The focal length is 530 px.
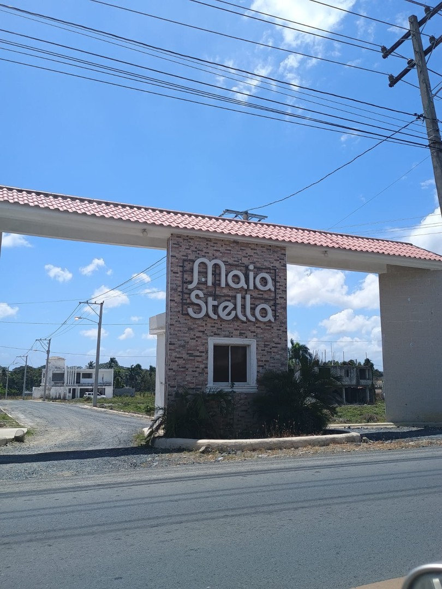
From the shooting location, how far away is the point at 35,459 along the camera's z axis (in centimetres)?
1180

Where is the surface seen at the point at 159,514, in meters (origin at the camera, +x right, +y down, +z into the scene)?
(-0.74, 2.65, 6.35)

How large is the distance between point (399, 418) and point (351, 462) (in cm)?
1024

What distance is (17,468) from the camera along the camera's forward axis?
34.6 ft

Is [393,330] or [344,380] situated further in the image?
[344,380]

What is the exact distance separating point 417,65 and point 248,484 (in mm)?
12196

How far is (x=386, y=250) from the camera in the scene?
18891mm

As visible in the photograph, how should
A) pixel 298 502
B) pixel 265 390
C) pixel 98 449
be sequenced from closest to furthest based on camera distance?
1. pixel 298 502
2. pixel 98 449
3. pixel 265 390

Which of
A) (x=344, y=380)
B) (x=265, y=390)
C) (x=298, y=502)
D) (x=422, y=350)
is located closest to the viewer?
(x=298, y=502)

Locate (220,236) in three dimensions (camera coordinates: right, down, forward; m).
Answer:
(-0.01, -1.76, 15.96)

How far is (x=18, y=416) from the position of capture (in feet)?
107

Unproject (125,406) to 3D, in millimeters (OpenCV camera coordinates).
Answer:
(-8086, 9523, 44781)

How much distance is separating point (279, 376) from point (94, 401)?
110 feet

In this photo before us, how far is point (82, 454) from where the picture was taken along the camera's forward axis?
41.6ft

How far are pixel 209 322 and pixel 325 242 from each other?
16.5ft

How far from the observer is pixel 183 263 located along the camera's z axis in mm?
15594

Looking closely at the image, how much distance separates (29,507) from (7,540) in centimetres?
158

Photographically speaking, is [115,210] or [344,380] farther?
[344,380]

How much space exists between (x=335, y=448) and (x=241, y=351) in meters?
4.72

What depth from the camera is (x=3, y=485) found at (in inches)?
343

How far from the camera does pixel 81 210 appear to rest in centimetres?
1441

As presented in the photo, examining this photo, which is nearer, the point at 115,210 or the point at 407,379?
the point at 115,210

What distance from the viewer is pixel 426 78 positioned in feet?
47.2
